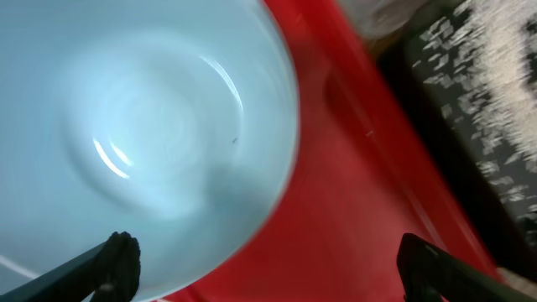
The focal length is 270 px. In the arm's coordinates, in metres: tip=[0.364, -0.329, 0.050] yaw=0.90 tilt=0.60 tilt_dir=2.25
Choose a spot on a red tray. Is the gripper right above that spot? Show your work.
Red tray: at (367, 194)
Where the gripper would land: (254, 229)
Gap right in the image ≈ 0.072 m
Gap up in the image ≈ 0.017 m
Image right, in the arm's axes = (cos(yaw), sin(yaw)) = (cos(0.90), sin(0.90)) = (0.622, 0.783)
Image up, in the arm's axes = (-sin(yaw), cos(yaw)) = (-0.783, 0.622)
Move = gap right × image right + gap up × image up = 0.072 × (0.622, 0.783) + 0.017 × (-0.783, 0.622) = (0.031, 0.067) m
Goal = tip + move = (0.364, -0.329) + (0.031, 0.067) = (0.395, -0.262) m
Length of the move = √(0.031² + 0.067²) = 0.074 m
Lined up (within 0.02 m)? 0.074 ≥ 0.02, so no
